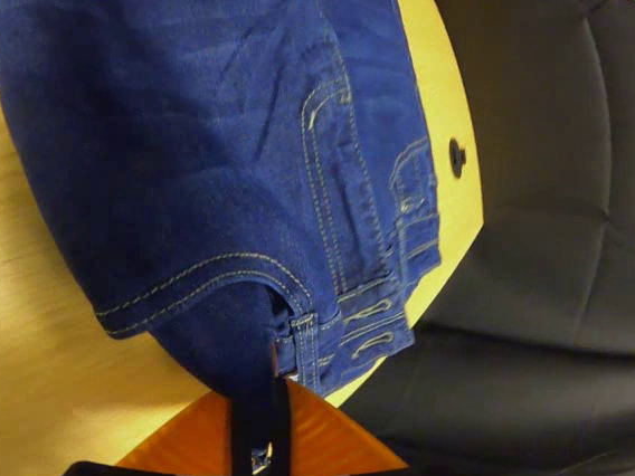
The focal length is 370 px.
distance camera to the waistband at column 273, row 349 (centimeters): 13.4
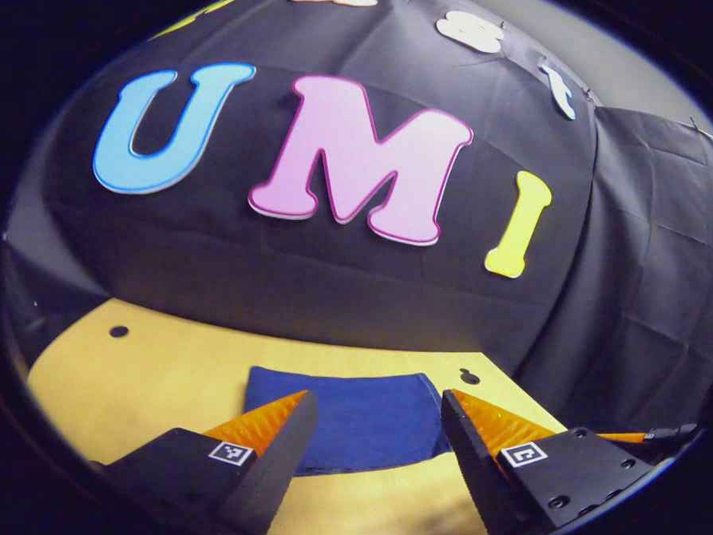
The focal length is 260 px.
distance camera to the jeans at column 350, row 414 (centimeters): 32.5
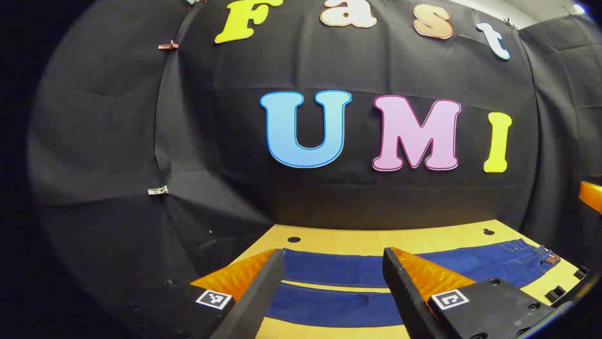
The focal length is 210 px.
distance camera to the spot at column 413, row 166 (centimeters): 67.3
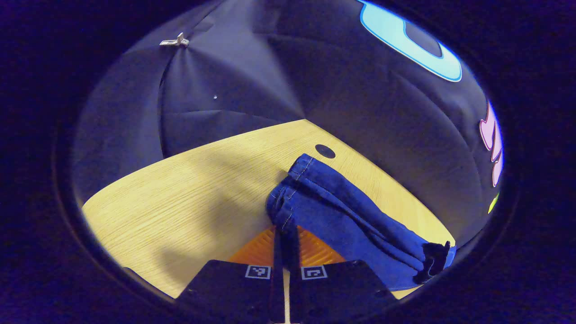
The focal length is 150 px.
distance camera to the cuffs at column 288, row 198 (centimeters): 16.6
